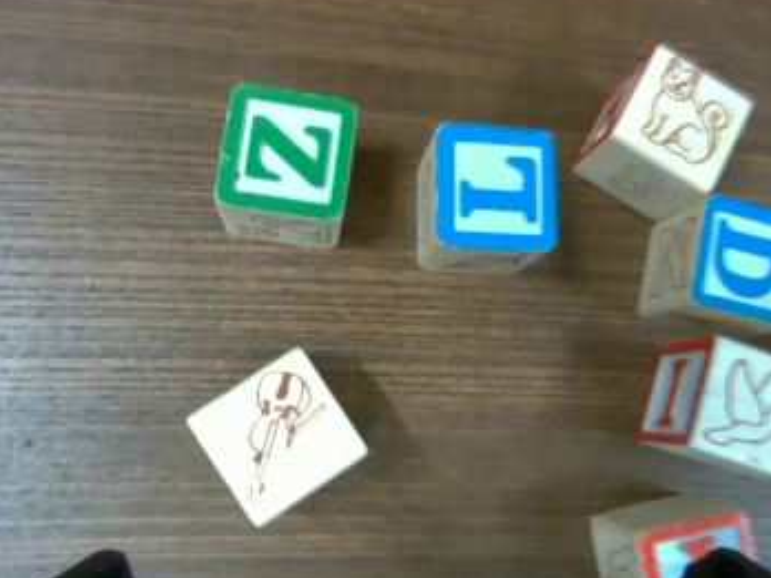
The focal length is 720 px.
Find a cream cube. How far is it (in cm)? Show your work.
Pixel: (275, 432)
Edges: (222, 473), (335, 399)
Span in pixels = sqrt((335 - 222)**2 + (473 - 399)**2) = 135 px
Actual span ~ 3.0 cm
Depth = focal length * actual span / span in pixels = 720 * 3.0 / 135 = 16.0 cm
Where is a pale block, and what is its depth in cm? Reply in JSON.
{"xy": [654, 534], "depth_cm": 17.2}
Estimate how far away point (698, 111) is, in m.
0.19
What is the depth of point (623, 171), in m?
0.20
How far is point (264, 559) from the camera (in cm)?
18.8
